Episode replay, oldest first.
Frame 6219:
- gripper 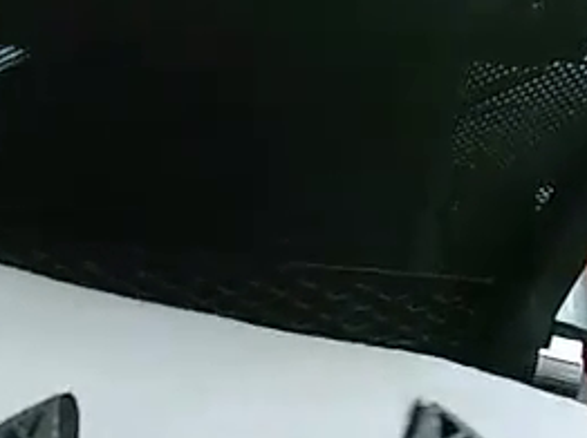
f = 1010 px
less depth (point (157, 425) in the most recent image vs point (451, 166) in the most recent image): point (157, 425) in the most recent image
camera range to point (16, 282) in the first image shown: 0.402 m
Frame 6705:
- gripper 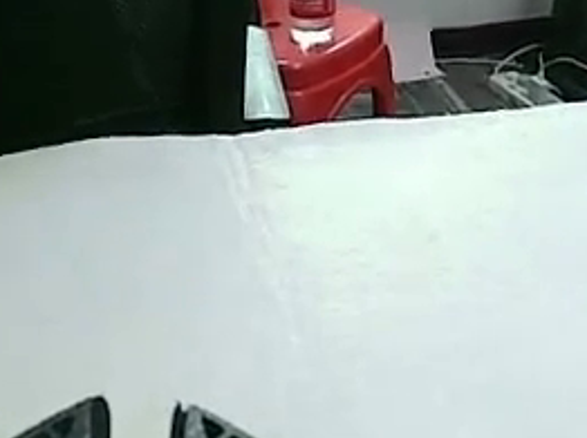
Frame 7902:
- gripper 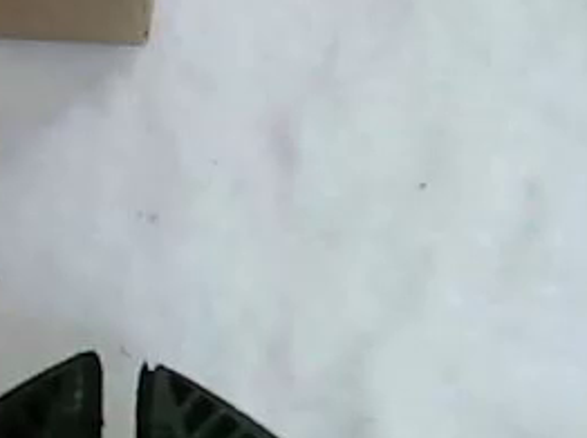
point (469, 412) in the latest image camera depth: 0.173 m
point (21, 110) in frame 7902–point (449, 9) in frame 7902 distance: 0.078 m
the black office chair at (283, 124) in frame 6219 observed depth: 0.529 m
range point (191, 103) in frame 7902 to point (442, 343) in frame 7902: 0.060 m
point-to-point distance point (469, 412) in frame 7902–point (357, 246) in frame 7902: 0.033 m
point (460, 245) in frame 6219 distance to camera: 0.577 m
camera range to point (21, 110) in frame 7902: 0.174 m
